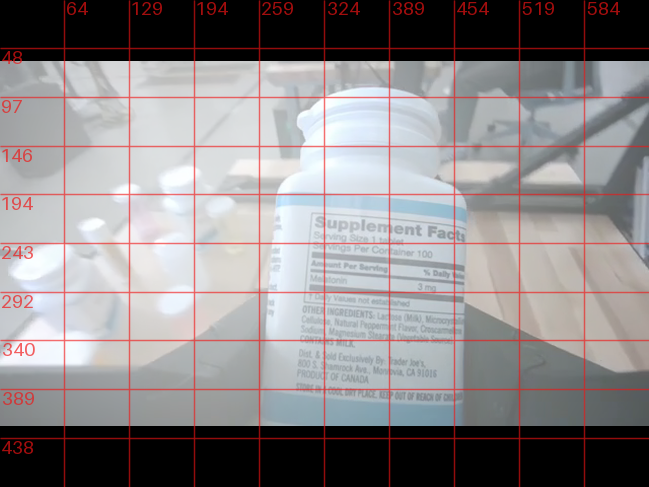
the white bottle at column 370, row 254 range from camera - 0.068 m
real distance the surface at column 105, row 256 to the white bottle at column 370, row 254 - 0.332 m
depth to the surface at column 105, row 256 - 0.314 m
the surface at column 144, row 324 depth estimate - 0.292 m
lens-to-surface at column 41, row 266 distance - 0.241 m
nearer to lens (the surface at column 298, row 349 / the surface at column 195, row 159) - the surface at column 298, row 349
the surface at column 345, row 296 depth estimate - 0.067 m
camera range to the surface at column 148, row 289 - 0.326 m
